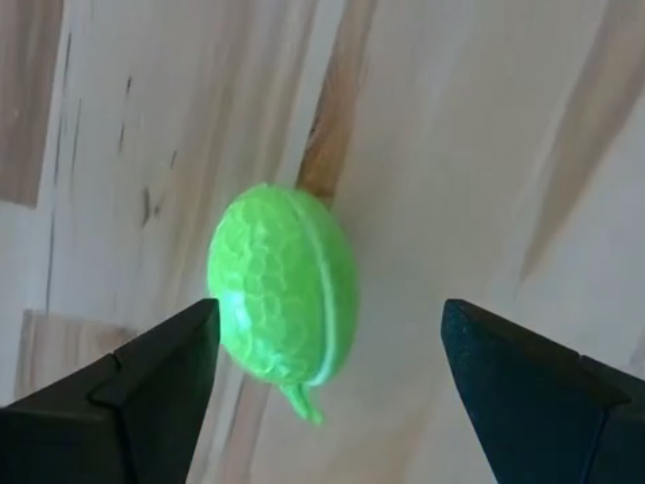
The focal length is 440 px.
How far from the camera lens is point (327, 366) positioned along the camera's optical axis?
5.40 inches

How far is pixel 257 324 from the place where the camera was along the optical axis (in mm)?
127

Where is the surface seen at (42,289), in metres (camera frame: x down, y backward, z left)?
(0.018, -0.159, 0.106)

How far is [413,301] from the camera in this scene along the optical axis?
18.6 centimetres

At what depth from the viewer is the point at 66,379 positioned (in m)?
0.062

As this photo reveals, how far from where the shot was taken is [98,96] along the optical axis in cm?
14.5

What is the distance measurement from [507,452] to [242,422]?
0.132 metres

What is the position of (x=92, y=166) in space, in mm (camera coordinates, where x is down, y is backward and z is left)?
(-27, -151, 82)

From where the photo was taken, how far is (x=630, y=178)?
188 millimetres

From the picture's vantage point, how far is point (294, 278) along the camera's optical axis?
0.417 ft

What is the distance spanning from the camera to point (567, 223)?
18.9 cm

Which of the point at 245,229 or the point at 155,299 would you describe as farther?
the point at 155,299

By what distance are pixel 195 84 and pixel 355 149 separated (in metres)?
0.062

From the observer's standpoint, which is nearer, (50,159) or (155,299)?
(50,159)

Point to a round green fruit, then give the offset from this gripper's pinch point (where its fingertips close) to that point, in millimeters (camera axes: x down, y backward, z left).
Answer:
[281,299], offset (-3, -17, 17)

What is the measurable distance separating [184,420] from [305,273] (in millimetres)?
58

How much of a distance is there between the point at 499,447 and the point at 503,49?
5.52 inches

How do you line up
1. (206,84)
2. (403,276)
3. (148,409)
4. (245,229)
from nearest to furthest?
(148,409)
(245,229)
(206,84)
(403,276)
